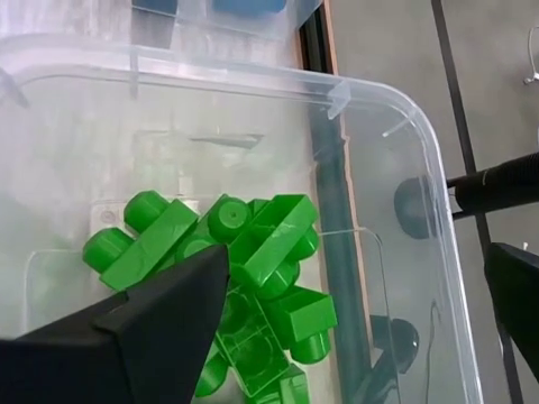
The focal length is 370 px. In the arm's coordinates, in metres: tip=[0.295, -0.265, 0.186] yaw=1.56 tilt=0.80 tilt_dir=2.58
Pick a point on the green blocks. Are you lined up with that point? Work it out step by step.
Green blocks: at (244, 282)
Spot straight below the gripper: (244, 289)
Error right in the image ≈ 0.000 m
Error up in the image ≈ 0.004 m
Image right, in the arm's axes = (cos(yaw), sin(yaw)) = (cos(1.56), sin(1.56)) = (0.011, 1.000)
Image up, in the arm's axes = (-sin(yaw), cos(yaw)) = (-1.000, 0.011)
Move = error right × image right + error up × image up = 0.000 × (0.011, 1.000) + 0.004 × (-1.000, 0.011) = (-0.004, 0.000) m
Goal = tip + move = (0.295, -0.265) + (-0.004, 0.000) = (0.291, -0.265) m
Distance to move = √((-0.004)² + 0.000²) = 0.004 m
Lined up (within 0.02 m)? 0.004 < 0.02, so yes
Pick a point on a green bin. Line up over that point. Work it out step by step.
Green bin: at (434, 168)
Spot straight below the gripper: (244, 289)
Error right in the image ≈ 0.069 m
Error up in the image ≈ 0.057 m
Image right, in the arm's axes = (cos(yaw), sin(yaw)) = (cos(1.56), sin(1.56)) = (0.011, 1.000)
Image up, in the arm's axes = (-sin(yaw), cos(yaw)) = (-1.000, 0.011)
Move = error right × image right + error up × image up = 0.069 × (0.011, 1.000) + 0.057 × (-1.000, 0.011) = (-0.056, 0.070) m
Goal = tip + move = (0.295, -0.265) + (-0.056, 0.070) = (0.239, -0.195) m
Distance to move = √((-0.056)² + 0.070²) = 0.090 m
Lined up to begin with (within 0.02 m)? 0.090 ≥ 0.02, so no
